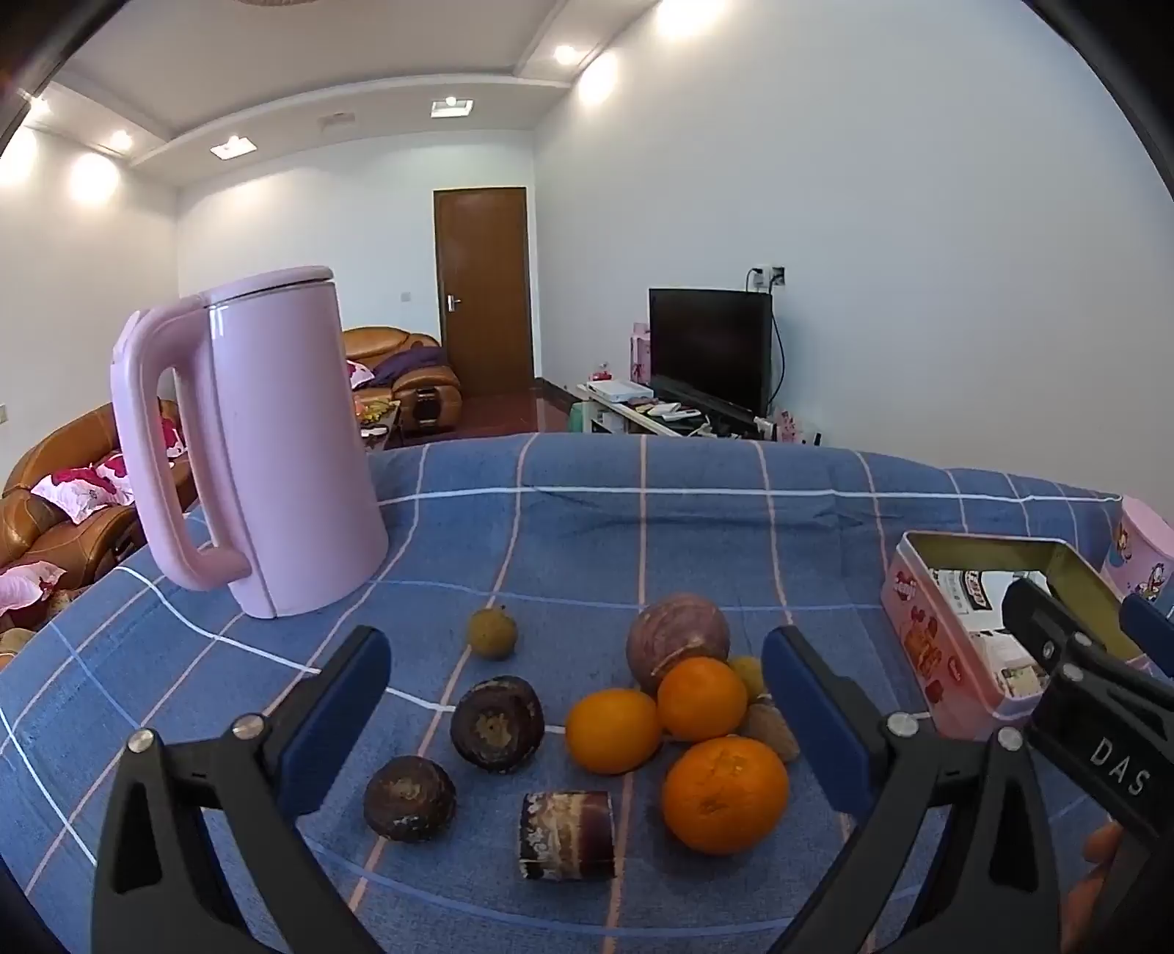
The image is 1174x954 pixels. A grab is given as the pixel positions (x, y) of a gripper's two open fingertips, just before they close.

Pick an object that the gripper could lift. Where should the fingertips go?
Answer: [[496, 845], [641, 844]]

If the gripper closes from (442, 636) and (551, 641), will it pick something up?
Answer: Yes

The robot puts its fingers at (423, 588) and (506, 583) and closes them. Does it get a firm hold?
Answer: No

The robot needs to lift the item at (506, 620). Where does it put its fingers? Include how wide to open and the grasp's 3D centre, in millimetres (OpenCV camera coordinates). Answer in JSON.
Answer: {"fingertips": [[451, 685], [530, 608]], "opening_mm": 70, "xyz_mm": [-42, 75, 227]}

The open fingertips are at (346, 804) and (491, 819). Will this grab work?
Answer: Yes

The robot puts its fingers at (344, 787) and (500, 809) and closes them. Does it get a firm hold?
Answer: Yes

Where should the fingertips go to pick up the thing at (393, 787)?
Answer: [[343, 818], [489, 793]]

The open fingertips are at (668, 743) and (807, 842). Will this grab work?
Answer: No

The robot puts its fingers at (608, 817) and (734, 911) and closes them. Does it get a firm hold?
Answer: No

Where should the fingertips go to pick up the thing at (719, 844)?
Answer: [[639, 778], [795, 841]]

